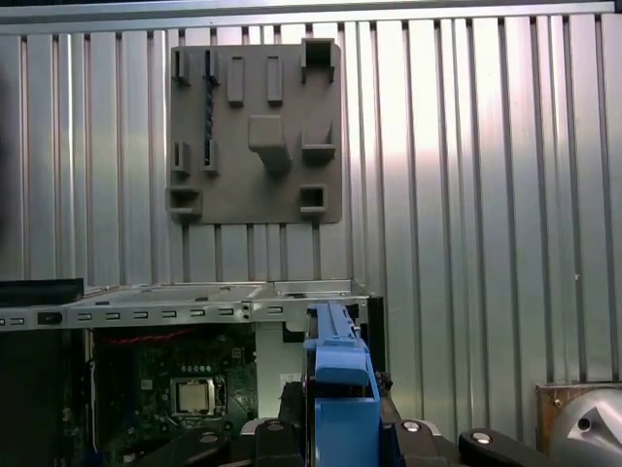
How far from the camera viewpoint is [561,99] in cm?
46.4

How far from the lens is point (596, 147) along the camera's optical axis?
46.2cm

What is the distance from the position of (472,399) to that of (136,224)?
45.9 centimetres

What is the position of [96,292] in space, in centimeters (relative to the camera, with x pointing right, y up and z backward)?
(-22.5, -5.7, -40.0)

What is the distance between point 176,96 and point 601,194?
1.725 feet

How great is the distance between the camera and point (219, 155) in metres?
0.460

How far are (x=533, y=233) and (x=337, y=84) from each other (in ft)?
0.973

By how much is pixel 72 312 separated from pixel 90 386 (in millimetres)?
128

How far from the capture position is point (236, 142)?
46.0 centimetres

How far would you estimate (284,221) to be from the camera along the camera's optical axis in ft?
1.509

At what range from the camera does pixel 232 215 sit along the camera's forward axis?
0.460 m

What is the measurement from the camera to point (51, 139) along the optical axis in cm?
46.9

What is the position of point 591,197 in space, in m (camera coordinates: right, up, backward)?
(0.340, 0.048, -0.461)

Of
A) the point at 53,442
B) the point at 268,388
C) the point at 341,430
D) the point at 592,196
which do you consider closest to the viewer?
the point at 341,430

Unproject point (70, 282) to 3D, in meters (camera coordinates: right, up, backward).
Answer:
(-0.208, -0.039, -0.329)

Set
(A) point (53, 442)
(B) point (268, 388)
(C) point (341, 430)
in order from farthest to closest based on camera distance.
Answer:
(A) point (53, 442)
(B) point (268, 388)
(C) point (341, 430)

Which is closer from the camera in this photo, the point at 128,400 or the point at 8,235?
the point at 128,400

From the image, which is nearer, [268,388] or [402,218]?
[268,388]

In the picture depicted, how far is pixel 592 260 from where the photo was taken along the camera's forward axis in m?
0.460

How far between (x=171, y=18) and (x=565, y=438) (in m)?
0.673

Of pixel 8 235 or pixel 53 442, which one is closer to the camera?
pixel 53 442

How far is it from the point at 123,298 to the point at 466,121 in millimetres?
424

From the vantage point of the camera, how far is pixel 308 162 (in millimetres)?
461
